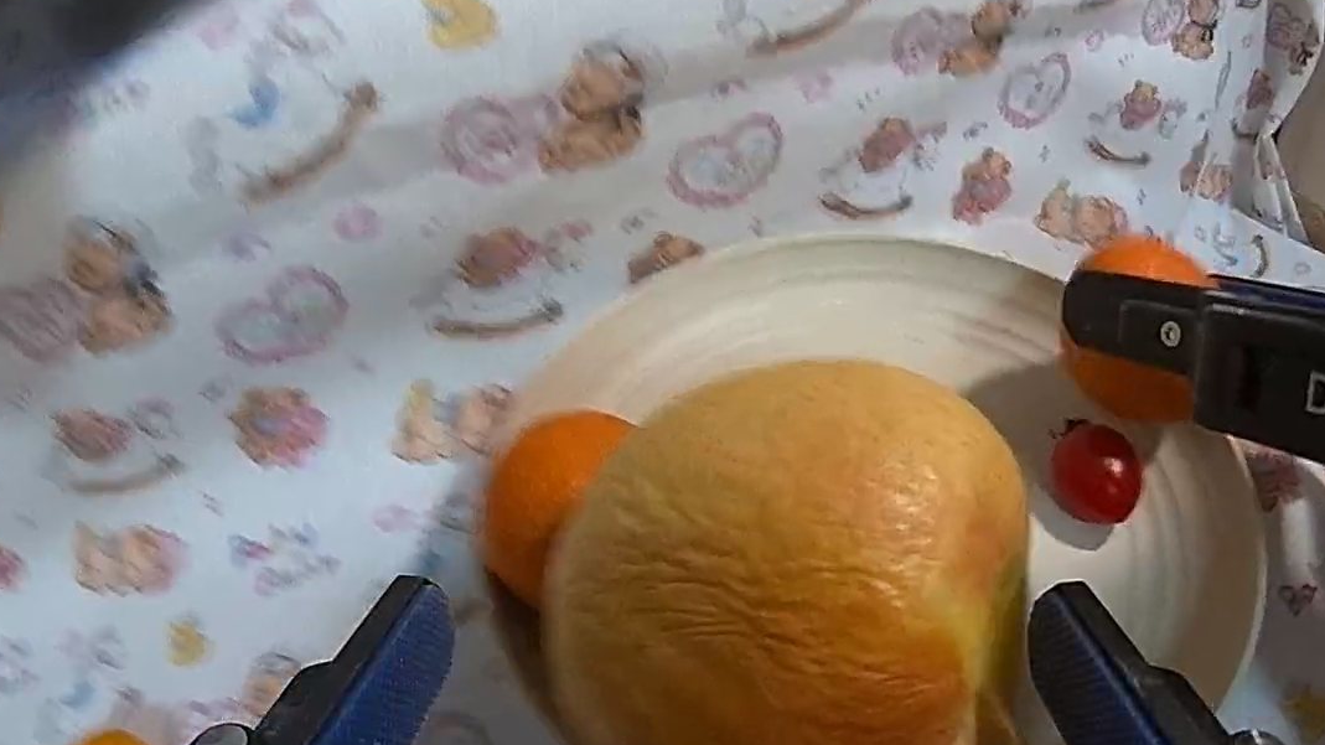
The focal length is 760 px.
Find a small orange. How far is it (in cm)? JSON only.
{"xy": [541, 477], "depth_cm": 15.4}
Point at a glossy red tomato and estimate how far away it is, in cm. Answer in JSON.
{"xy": [1098, 472], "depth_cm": 17.6}
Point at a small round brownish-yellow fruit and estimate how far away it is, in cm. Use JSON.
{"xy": [788, 584], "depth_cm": 8.6}
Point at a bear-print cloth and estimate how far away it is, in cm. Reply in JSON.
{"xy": [169, 355], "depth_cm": 15.8}
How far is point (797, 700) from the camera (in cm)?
8.2
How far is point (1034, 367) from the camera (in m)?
0.22
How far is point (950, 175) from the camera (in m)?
0.27
